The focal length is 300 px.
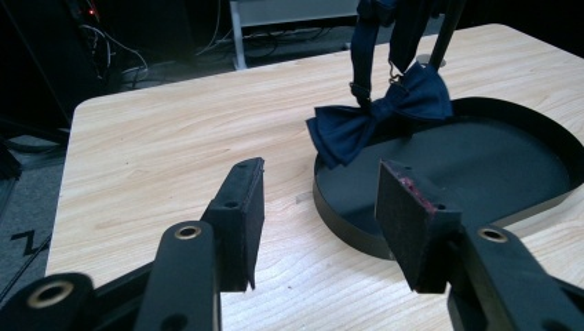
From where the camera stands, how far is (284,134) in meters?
0.37

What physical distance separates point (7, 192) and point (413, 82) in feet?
4.59

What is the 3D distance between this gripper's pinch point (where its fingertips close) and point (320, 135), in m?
0.14

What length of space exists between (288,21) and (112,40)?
94.3 cm

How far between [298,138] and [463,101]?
0.21m

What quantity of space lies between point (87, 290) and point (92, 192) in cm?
30.3

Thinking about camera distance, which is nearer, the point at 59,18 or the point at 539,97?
the point at 539,97

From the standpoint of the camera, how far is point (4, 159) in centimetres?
107.9

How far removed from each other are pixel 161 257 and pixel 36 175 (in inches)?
56.06

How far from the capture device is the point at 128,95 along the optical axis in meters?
0.43

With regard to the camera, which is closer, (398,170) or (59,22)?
(398,170)

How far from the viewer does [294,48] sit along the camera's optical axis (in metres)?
1.94

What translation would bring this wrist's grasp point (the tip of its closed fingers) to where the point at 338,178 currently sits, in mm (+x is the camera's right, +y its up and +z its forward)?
(39, -6, 203)

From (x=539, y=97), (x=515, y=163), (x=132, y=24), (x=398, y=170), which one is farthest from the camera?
(x=132, y=24)

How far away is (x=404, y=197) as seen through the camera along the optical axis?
0.08m

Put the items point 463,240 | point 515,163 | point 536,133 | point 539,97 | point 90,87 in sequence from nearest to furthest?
point 463,240
point 515,163
point 536,133
point 539,97
point 90,87

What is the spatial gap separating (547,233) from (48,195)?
4.469 ft

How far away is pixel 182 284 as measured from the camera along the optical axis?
5.4cm

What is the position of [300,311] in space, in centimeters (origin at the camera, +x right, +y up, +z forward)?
(0.7, -11.1, 22.9)

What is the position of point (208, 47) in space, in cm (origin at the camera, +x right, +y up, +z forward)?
(-52.5, 74.2, 187.1)

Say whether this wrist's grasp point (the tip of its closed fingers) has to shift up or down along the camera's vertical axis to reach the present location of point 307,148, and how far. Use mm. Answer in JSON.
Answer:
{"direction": "up", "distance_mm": 28}

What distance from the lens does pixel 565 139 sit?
33.2 cm

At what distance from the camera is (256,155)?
13.63 inches

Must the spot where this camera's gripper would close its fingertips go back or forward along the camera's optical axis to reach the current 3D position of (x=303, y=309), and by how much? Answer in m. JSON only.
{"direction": "forward", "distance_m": 0.116}

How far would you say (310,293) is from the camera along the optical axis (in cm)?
23.8

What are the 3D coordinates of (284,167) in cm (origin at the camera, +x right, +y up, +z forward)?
(-0.9, -0.2, 33.3)

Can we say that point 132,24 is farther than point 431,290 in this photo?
Yes
